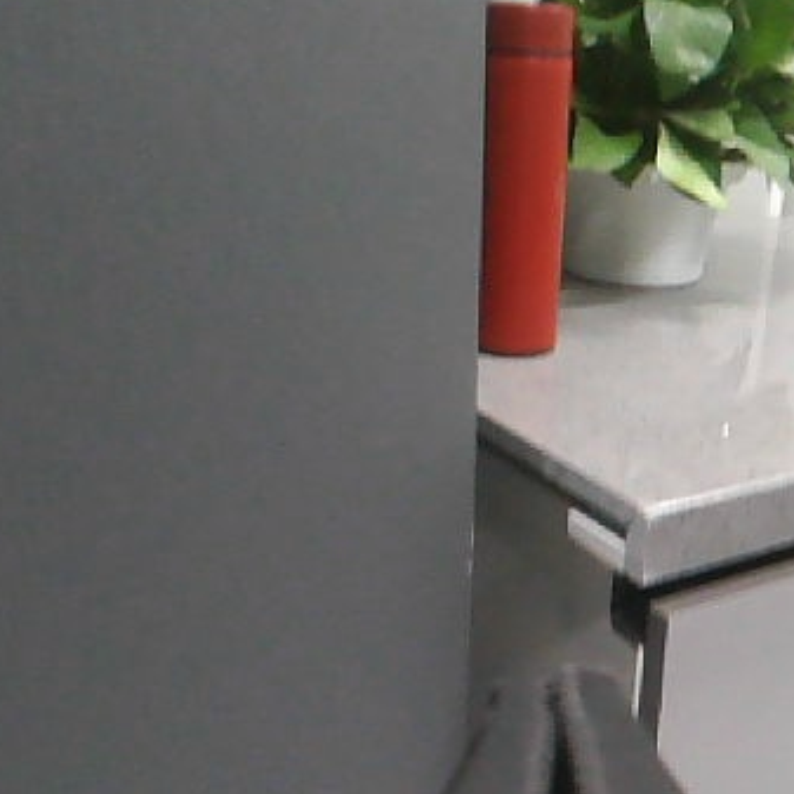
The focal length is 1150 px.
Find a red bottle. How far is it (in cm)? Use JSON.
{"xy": [531, 36], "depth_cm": 74.6}
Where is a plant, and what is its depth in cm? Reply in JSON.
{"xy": [703, 29], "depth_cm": 93.3}
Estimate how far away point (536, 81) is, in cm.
75.9
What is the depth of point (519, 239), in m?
0.809
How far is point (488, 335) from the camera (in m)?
0.850
